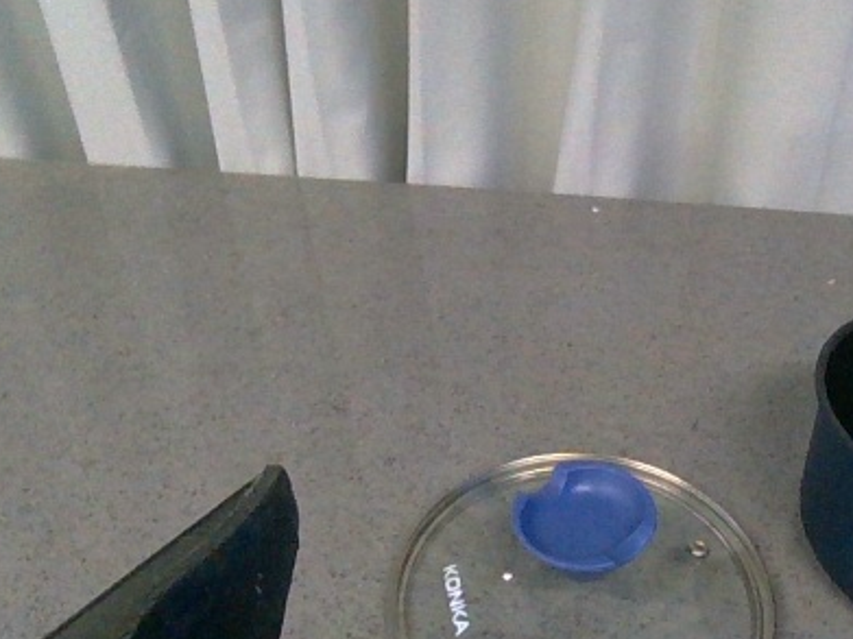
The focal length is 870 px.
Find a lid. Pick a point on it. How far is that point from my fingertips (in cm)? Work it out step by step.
Where the fingertips would meet: at (632, 503), depth ≈ 10.2 cm
Lid: at (581, 622), depth ≈ 37.5 cm
Ahead = object depth - fingertip depth = 37.5 - 10.2 = 27.3 cm
Right of the fingertips ≈ 0.2 cm
Down from the fingertips ≈ 10.9 cm
Total distance = √(ahead² + right² + down²) = √(27.3² + 0.2² + 10.9²) = 29.4 cm
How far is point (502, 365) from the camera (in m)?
0.541
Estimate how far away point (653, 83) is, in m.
0.706
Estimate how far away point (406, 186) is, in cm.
77.6
